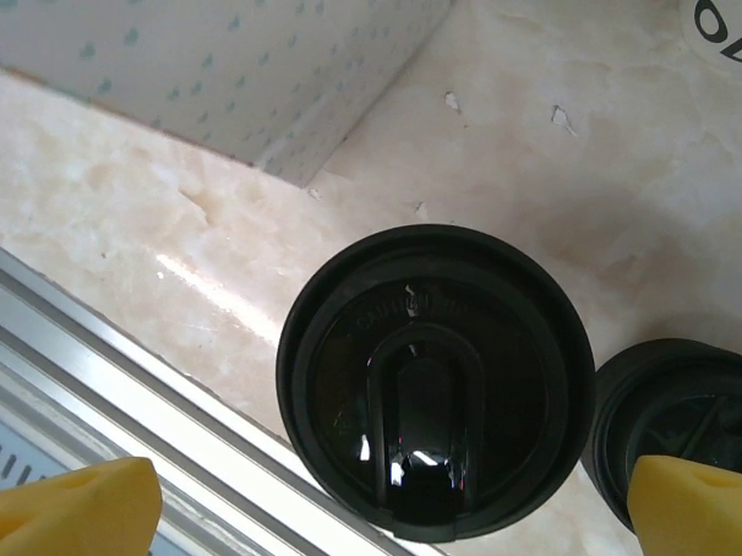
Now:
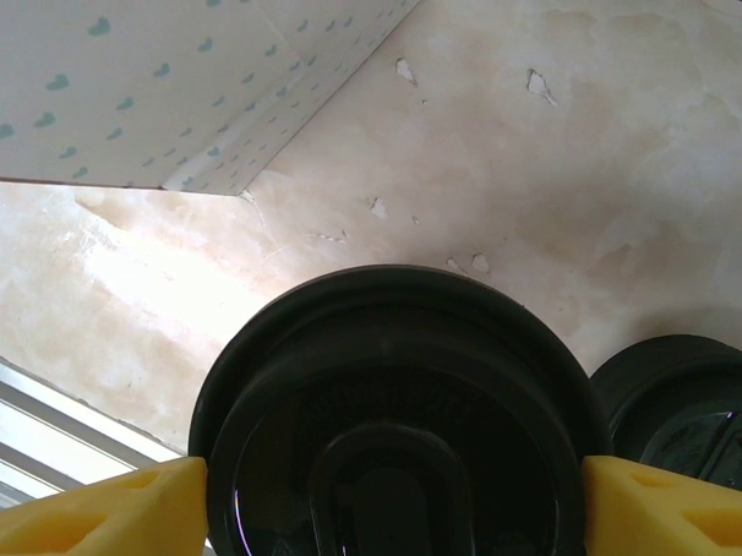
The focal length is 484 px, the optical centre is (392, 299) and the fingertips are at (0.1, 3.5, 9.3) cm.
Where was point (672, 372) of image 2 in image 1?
[666, 361]
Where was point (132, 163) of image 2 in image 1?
[237, 136]
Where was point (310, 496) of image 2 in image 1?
[367, 378]
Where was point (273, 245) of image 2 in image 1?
[332, 236]
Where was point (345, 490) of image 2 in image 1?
[393, 374]
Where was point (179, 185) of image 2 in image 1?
[263, 164]
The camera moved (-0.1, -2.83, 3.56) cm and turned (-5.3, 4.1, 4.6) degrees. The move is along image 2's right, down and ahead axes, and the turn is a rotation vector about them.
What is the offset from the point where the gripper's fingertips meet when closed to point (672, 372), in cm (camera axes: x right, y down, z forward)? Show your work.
Same point in image 1: (666, 361)
Lens distortion: small
Corrected for the turn = (666, 361) rotated by (5.3, -4.1, -4.6) degrees = (623, 295)
Parallax in y = 295 − 372 = -77 px
Pixels from centre = 295 − 299 = -4 px
Depth = (focal length × move down − pixels from centre × move ahead) / parallax = (484 × (-2.83) − (-4) × 3.56) / (-77) = (-1369.72 − (-14.24)) / (-77) = -1355.48 / (-77) = 17.6 cm
Right of the camera ≈ 10.3 cm
Down from the camera ≈ 2.7 cm
Offset = (right, down, depth) − fingertips = (10.3, 2.7, 17.6) − (0.1, 3.5, 9.3) = (10.2, -0.8, 8.3) cm
Between the fingers? no
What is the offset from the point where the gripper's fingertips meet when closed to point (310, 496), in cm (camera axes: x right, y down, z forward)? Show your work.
Same point in image 1: (367, 378)
Lens distortion: small
Corrected for the turn = (367, 378) rotated by (5.3, -4.1, -4.6) degrees = (337, 336)
Parallax in y = 336 − 496 = -160 px
Pixels from centre = 336 − 299 = 37 px
Depth = (focal length × move down − pixels from centre × move ahead) / parallax = (484 × (-2.83) − 37 × 3.56) / (-160) = (-1369.72 − 131.72) / (-160) = -1501.44 / (-160) = 9.4 cm
Right of the camera = (x − centre x) × depth / focal length = (310 − 392) × 9.4 / 484 = -1.6 cm
Down from the camera = (y − centre y) × depth / focal length = (496 − 299) × 9.4 / 484 = 3.8 cm
Offset = (right, down, depth) − fingertips = (-1.6, 3.8, 9.4) − (0.1, 3.5, 9.3) = (-1.7, 0.3, 0.1) cm
Between the fingers? yes
